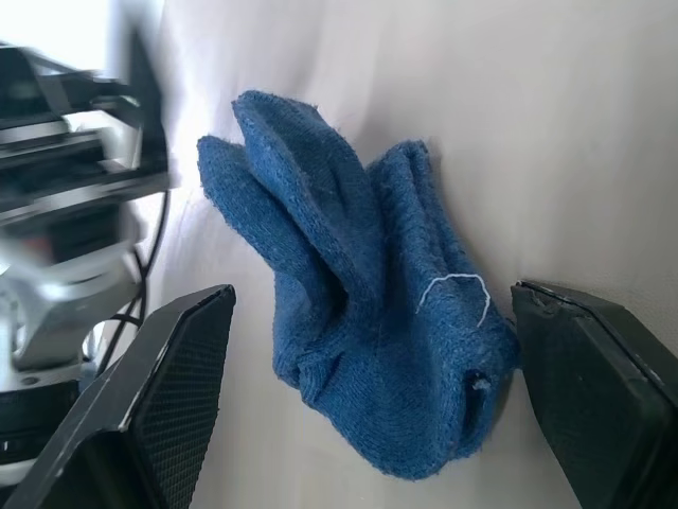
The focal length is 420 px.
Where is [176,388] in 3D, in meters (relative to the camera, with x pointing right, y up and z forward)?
(-0.026, -0.022, 0.068)

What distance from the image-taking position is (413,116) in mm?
141

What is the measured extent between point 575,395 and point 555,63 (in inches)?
3.15

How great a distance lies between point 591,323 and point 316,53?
17.5 cm

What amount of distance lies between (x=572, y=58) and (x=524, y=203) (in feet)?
0.12

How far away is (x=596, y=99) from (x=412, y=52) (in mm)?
71

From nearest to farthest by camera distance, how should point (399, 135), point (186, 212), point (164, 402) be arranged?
1. point (164, 402)
2. point (399, 135)
3. point (186, 212)

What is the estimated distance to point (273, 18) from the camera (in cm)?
24.0

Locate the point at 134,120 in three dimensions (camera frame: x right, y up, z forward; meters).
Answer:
(-0.079, 0.053, 0.164)

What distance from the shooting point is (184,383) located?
71 millimetres

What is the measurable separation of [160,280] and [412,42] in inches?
10.36

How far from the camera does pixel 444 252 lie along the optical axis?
0.11 metres

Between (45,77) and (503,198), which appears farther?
(45,77)

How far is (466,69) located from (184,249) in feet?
0.76

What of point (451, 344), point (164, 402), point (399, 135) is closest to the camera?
point (164, 402)

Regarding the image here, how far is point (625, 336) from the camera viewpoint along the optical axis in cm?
6.7

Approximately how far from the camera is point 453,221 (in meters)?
0.12

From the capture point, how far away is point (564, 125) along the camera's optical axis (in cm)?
10.0

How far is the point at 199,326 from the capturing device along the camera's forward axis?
0.258ft

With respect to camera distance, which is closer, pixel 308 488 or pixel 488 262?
pixel 488 262

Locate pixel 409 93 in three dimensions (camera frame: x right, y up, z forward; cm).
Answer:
(2.6, 5.5, 14.4)

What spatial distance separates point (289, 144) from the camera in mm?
116

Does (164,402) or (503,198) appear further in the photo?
(503,198)
